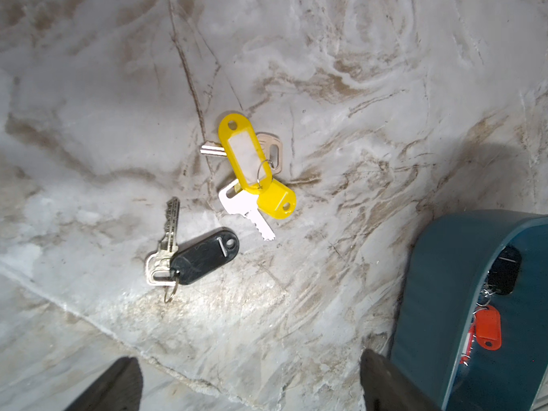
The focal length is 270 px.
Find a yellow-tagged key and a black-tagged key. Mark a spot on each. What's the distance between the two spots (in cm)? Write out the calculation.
Yellow-tagged key: pixel (238, 139), depth ≈ 16.4 cm
Black-tagged key: pixel (211, 251), depth ≈ 18.0 cm
Difference in the image plane ≈ 6.8 cm
Depth difference = 18.0 - 16.4 = 1.6 cm
Distance = √(difference in the image plane² + depth difference²) = √(6.8² + 1.6²) = 7.0 cm
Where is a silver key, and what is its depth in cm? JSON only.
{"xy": [238, 204], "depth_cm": 18.1}
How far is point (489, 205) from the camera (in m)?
0.285
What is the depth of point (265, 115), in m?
0.174
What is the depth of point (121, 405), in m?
0.082
